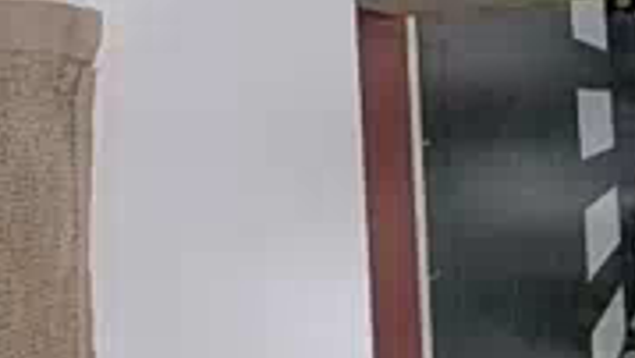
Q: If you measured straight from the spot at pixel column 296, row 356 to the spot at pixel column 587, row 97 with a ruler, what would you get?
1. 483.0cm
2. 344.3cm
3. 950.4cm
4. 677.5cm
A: 4
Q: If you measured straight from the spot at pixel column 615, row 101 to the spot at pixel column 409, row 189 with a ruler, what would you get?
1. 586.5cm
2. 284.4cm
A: 1
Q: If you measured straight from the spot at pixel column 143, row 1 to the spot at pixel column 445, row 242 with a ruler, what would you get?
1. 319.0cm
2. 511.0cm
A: 1
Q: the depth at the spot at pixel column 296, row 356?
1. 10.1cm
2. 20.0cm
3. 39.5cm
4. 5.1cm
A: 3
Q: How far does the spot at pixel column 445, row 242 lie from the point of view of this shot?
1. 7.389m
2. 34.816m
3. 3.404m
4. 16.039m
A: 3
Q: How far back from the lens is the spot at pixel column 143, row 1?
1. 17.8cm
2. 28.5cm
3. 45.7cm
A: 2
